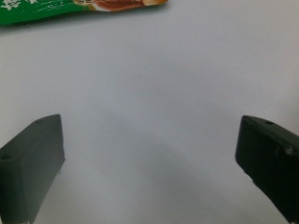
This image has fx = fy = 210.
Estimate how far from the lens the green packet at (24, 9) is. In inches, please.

8.1 inches

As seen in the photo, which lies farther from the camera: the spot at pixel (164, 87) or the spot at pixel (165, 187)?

The spot at pixel (164, 87)

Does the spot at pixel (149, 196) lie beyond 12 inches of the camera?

No

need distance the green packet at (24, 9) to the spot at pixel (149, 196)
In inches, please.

8.6 inches

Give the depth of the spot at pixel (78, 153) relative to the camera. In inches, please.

5.8 inches

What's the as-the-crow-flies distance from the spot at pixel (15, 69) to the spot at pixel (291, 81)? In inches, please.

9.5 inches

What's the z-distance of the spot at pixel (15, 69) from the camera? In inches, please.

7.1 inches

